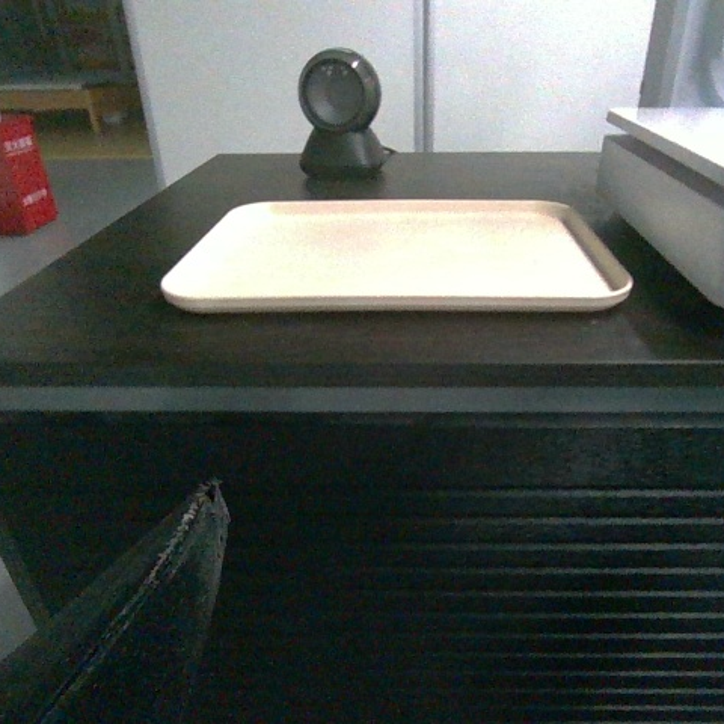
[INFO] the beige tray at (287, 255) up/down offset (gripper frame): 91mm down.
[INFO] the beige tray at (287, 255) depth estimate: 476mm.
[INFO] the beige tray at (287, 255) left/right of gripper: Left.
